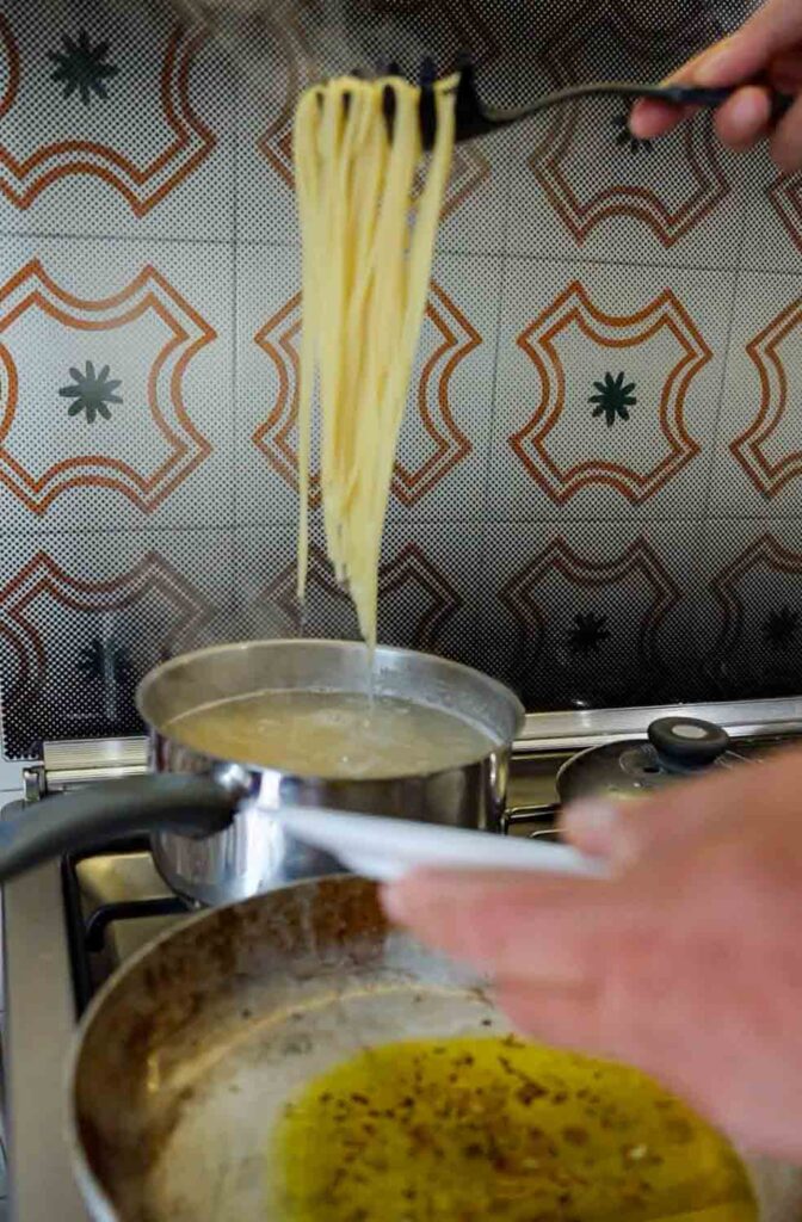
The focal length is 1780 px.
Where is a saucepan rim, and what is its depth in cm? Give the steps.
Pixel: (337, 648)
Edge pixels: (139, 692), (523, 710)
Span in the image = √((523 - 139)² + (710 - 692)²) = 384 px
True span ≈ 17.6 cm
Depth = focal length · true span / span in the image = 1780 · 17.6 / 384 = 81.6 cm
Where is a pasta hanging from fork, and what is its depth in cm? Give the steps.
Pixel: (363, 302)
Edge pixels: (363, 634), (372, 82)
Span in the image = √((372 - 363)² + (634 - 82)²) = 552 px
True span ≈ 23.6 cm
Depth = focal length · true span / span in the image = 1780 · 23.6 / 552 = 76.1 cm
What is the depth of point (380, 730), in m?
0.835
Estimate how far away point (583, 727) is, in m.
0.974
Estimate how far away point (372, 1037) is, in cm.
71.0
